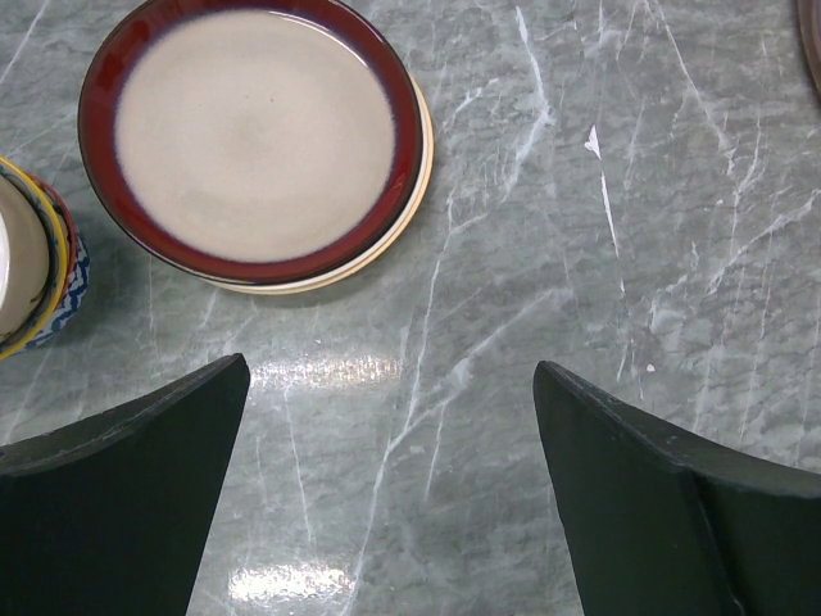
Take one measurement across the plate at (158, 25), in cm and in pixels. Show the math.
True span ~ 20.3 cm
Opposite edges: (80, 143), (422, 143)
Apparent span = 422 - 80 = 342 px
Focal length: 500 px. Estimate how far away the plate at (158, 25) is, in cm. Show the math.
Distance from the camera = focal length * true span / apparent span = 500 * 20.3 / 342 = 29.7 cm
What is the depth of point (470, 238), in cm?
34.0
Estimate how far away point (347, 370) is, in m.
0.321
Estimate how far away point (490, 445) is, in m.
0.310
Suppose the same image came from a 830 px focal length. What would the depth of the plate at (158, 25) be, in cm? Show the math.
Distance from the camera = focal length * true span / apparent span = 830 * 20.3 / 342 = 49.3 cm
